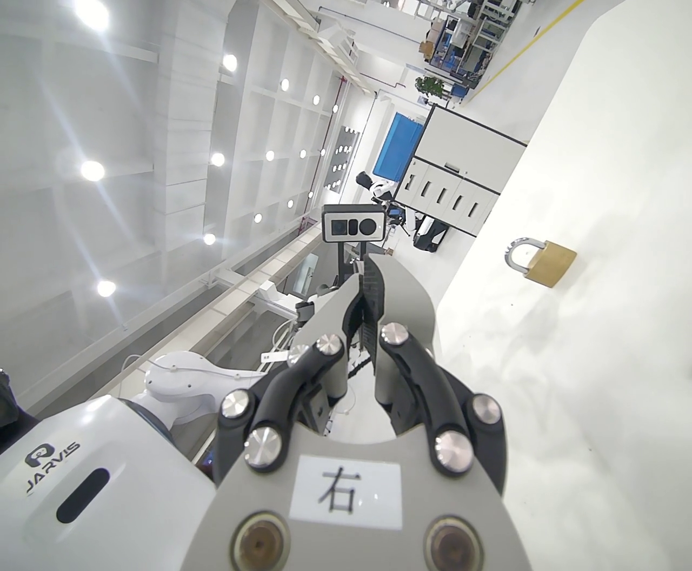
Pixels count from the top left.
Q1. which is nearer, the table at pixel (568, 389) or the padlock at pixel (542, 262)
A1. It's the table.

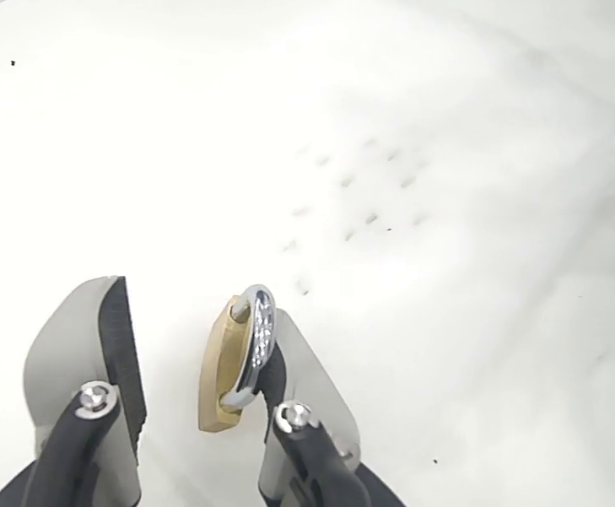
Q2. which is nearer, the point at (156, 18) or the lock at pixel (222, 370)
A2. It's the lock at pixel (222, 370).

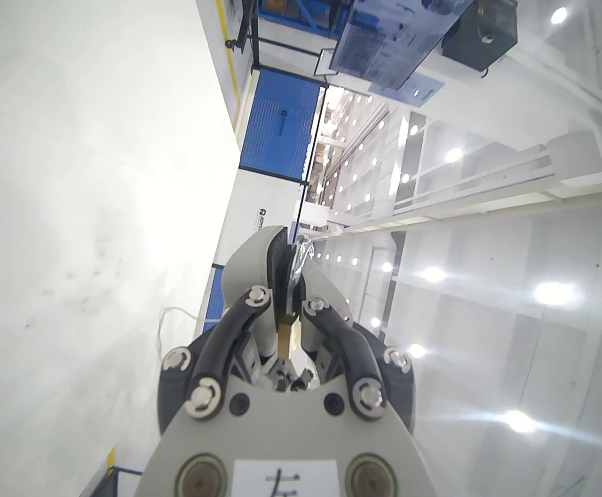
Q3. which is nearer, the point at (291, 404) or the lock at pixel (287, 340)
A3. It's the point at (291, 404).

